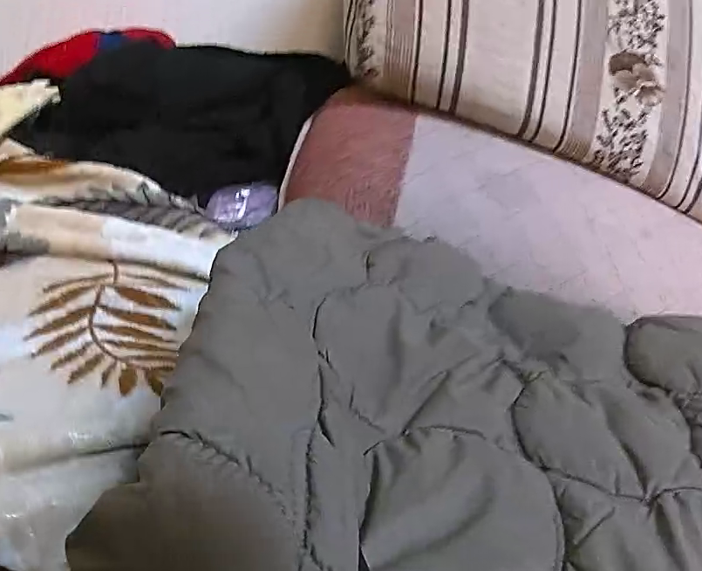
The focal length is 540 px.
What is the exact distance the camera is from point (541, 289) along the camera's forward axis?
1.447 ft

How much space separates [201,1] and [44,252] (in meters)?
0.466

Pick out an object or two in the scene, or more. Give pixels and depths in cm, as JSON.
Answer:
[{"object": "pink seat cushion", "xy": [552, 217], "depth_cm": 45.5}, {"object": "striped back cushion", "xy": [619, 26], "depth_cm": 43.8}, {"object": "grey quilted jacket", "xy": [552, 490], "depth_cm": 16.4}]

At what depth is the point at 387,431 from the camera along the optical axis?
0.539 ft

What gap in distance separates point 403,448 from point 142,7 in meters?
0.749

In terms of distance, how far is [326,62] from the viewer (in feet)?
2.043

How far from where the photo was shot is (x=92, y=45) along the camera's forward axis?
60.4cm

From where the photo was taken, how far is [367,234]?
279mm

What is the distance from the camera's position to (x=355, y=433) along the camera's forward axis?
16.1 centimetres

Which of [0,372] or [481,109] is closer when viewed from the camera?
[0,372]

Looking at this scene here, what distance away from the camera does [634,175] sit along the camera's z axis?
48.1 centimetres

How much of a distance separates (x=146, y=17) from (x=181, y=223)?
42.2 cm

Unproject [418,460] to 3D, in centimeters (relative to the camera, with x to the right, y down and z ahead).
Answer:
(2.1, 5.1, 15.6)

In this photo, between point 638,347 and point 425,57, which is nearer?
point 638,347

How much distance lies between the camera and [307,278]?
0.752 ft

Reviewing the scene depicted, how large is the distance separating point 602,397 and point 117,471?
231 millimetres

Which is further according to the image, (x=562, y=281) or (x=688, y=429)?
(x=562, y=281)

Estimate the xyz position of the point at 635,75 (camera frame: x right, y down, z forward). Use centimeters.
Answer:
(28.3, -21.8, 44.8)
